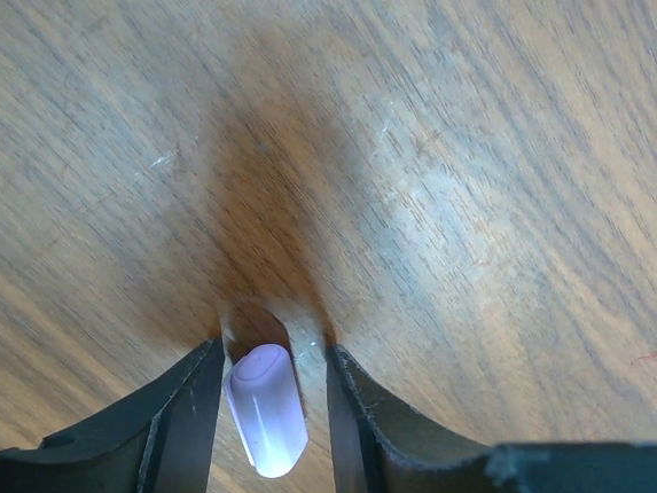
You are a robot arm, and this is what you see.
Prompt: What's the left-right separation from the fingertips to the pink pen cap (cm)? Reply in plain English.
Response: For the fingers to line up with the pink pen cap, the hand should shift 0.3 centimeters left.

